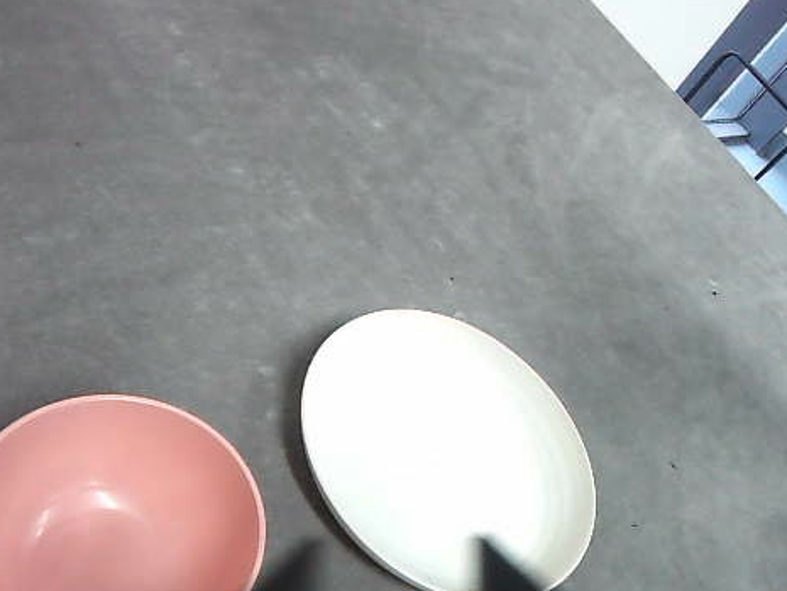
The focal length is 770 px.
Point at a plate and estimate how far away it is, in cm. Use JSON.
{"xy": [445, 447], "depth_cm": 47.9}
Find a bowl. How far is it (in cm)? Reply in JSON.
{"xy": [105, 530], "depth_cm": 35.2}
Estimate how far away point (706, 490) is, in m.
0.582
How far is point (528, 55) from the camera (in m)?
0.892
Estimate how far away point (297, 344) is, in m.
0.482
